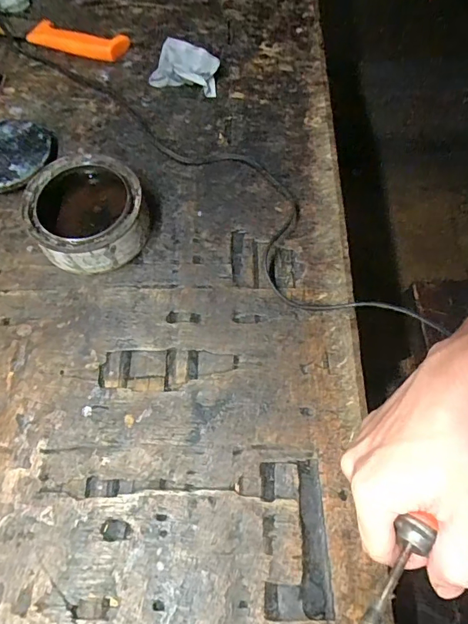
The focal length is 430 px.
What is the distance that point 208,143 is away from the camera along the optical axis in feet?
1.52

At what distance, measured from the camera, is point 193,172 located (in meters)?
0.45

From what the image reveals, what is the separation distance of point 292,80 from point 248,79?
0.05m

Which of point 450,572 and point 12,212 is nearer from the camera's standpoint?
point 450,572

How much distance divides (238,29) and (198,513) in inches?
21.19

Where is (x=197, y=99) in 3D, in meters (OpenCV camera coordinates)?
(-0.041, -0.239, 0.486)

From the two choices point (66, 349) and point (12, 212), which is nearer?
point (66, 349)

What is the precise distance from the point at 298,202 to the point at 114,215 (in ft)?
0.59

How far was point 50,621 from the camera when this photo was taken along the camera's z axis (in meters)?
0.30

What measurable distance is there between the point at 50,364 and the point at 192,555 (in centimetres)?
19.0

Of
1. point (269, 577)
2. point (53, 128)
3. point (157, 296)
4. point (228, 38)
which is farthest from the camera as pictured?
point (228, 38)

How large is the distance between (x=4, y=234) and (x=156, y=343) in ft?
0.63

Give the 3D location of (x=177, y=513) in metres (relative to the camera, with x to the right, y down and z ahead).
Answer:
(-0.042, 0.150, 0.323)

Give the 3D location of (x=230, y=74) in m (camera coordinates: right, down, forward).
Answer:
(-0.004, -0.274, 0.499)

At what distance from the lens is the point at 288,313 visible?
38.6cm

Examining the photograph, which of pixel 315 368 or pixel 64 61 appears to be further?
pixel 64 61

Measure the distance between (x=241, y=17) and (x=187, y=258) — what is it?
342 mm

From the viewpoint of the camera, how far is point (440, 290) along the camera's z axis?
0.58 meters

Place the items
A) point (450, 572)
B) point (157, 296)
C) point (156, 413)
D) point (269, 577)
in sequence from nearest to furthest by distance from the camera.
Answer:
point (450, 572) → point (269, 577) → point (156, 413) → point (157, 296)

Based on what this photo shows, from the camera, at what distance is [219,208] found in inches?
16.96

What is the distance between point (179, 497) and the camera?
32.7cm

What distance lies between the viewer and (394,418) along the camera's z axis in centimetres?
25.2

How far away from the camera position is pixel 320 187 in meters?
0.44
